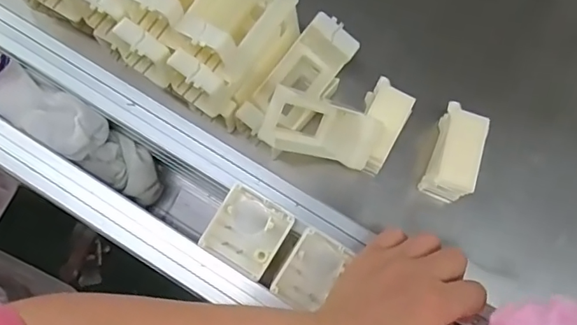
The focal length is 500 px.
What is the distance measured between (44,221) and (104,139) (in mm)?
742

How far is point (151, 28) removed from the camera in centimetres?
42.9

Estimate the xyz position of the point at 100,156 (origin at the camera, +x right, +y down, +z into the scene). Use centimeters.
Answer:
(-15.5, -0.5, 40.9)

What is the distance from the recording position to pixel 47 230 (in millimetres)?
1056

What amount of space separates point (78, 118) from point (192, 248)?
0.453ft

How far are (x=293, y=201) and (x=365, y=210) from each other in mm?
161

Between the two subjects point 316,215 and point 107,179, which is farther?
point 107,179

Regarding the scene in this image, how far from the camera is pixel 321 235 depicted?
0.344m

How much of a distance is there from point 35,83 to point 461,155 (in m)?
0.369

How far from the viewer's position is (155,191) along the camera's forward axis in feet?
1.479

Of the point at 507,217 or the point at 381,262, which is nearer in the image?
the point at 381,262

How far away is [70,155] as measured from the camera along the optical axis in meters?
0.394

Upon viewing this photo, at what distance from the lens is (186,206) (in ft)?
1.580

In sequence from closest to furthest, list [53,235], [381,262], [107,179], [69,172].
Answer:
[381,262] < [69,172] < [107,179] < [53,235]

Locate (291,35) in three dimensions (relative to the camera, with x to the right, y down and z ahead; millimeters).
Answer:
(3, -122, 479)

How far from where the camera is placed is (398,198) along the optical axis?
0.515m

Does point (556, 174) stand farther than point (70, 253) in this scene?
No

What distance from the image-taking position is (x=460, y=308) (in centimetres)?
29.8

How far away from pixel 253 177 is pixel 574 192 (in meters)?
0.432

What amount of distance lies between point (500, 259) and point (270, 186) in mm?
404

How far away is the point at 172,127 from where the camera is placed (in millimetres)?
377

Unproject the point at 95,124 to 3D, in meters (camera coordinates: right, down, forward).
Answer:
(-0.152, -0.030, 0.393)

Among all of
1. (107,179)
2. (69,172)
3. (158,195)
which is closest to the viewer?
(69,172)
